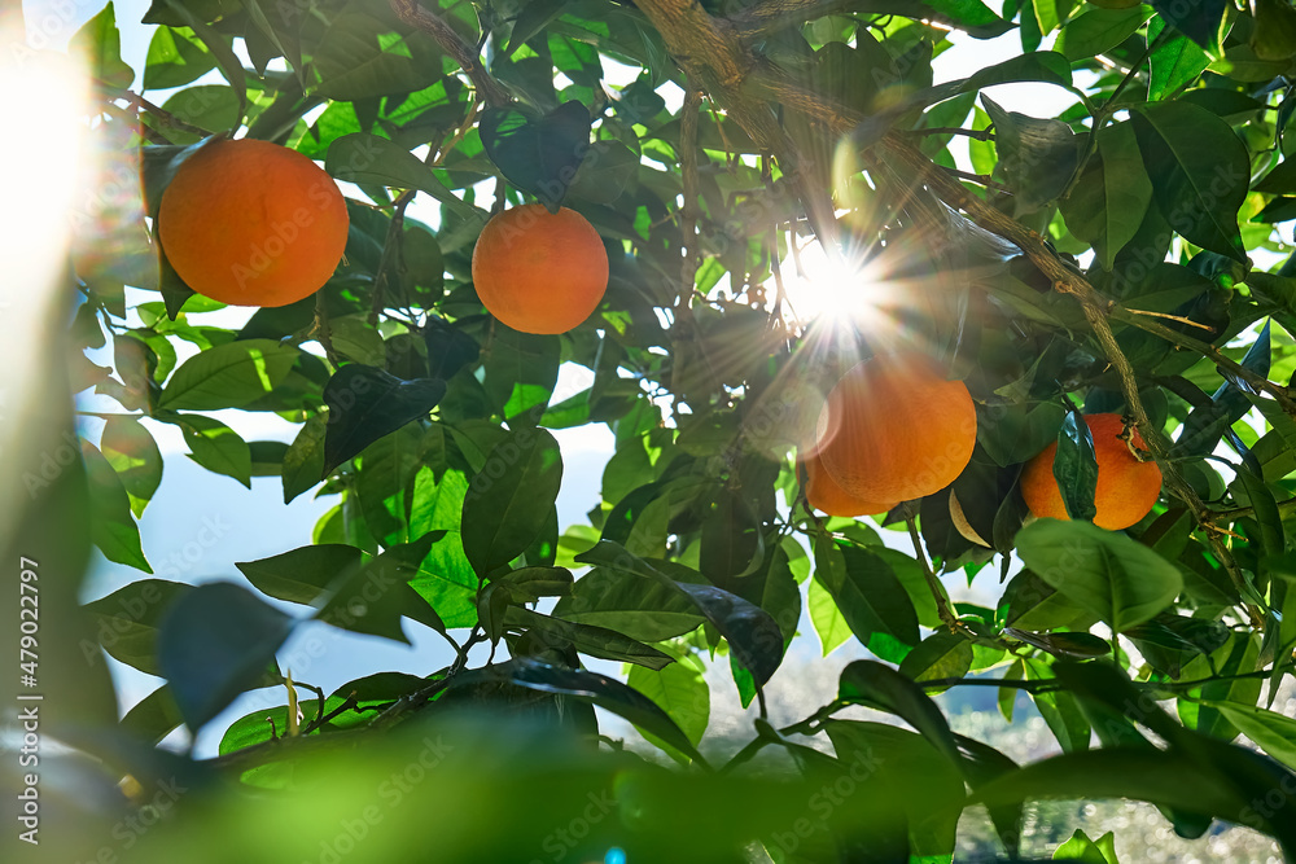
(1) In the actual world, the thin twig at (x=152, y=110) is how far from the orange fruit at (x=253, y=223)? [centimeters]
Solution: 8.6 centimeters
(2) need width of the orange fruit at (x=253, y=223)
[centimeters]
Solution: 7.4 centimeters
